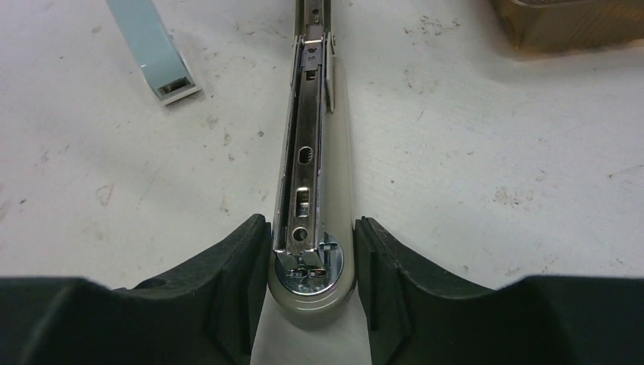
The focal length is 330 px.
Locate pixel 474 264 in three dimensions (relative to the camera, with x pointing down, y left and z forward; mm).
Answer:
(39, -74, 157)

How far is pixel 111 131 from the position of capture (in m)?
0.21

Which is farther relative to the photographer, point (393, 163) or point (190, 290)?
point (393, 163)

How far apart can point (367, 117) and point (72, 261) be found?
180 millimetres

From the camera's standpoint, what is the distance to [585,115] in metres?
0.19

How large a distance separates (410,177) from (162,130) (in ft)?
0.50

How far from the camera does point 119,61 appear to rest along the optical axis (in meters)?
0.23

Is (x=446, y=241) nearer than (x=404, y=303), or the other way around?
(x=404, y=303)

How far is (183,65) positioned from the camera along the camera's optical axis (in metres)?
0.19

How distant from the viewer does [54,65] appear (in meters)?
0.23

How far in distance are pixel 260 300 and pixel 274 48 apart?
169mm

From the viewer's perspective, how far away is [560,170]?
174 mm

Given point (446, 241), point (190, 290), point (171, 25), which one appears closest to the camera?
point (190, 290)

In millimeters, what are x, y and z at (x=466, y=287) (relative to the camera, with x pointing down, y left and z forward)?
(23, -32, 71)

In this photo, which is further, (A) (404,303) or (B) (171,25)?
(B) (171,25)

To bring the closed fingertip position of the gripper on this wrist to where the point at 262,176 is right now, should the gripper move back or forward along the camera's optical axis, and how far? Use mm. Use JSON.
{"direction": "forward", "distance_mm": 36}

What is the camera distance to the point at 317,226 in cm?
11.9

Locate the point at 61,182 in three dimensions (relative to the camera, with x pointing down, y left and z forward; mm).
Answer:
(0, 153, 193)

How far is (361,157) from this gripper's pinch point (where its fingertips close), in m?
0.06

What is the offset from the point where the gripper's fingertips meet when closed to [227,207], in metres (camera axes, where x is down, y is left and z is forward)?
(-0.005, 0.047, 0.030)

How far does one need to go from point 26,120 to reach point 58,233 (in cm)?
9.2

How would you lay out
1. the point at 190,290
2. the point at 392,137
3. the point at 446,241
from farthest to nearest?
the point at 392,137
the point at 446,241
the point at 190,290

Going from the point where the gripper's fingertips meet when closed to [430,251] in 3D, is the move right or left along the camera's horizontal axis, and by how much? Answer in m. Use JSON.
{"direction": "right", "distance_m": 0.057}

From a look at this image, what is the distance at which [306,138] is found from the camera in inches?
5.59

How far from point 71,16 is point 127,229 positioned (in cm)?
19.7

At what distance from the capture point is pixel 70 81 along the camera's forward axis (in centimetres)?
22.7

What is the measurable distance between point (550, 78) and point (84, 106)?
298 millimetres
